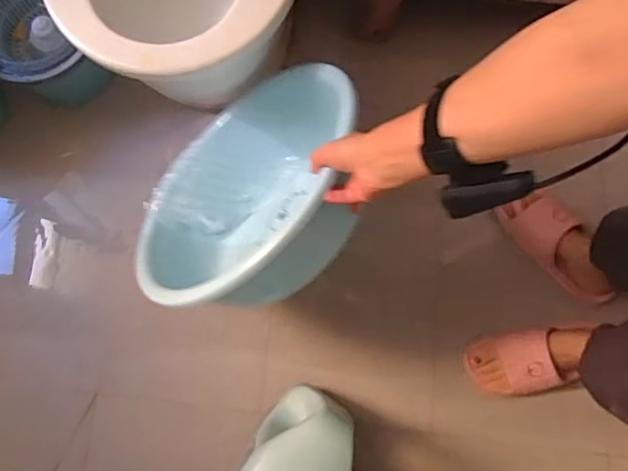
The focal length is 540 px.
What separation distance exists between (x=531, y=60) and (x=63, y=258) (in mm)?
932

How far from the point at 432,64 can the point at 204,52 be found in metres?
0.532

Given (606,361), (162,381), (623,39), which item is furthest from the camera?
(162,381)

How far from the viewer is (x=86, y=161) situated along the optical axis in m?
1.072

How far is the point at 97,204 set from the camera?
106.6cm

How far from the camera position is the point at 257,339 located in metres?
1.032

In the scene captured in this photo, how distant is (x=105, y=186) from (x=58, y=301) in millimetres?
246

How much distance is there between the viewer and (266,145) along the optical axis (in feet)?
3.025

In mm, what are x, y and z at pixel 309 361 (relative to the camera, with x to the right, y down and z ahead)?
(-13, 232, 1023)

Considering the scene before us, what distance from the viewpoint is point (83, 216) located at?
1.053m

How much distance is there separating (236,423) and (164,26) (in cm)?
70.4

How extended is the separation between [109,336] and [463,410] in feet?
2.183

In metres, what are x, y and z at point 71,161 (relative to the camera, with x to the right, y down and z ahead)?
(-0.500, -0.153, 1.065)

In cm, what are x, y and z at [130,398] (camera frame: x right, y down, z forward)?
(-34.0, 29.8, 98.3)

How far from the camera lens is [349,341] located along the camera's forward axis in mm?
1059

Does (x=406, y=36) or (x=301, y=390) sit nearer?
(x=301, y=390)

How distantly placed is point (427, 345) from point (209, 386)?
42.3cm

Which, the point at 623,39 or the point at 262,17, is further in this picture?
the point at 262,17

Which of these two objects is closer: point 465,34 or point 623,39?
point 623,39

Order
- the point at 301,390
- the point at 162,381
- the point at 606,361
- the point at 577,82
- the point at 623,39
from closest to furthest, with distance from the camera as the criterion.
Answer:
1. the point at 623,39
2. the point at 577,82
3. the point at 606,361
4. the point at 301,390
5. the point at 162,381

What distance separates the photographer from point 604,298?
105.1 centimetres

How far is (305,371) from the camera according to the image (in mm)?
1018

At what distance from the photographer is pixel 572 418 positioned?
1.051m
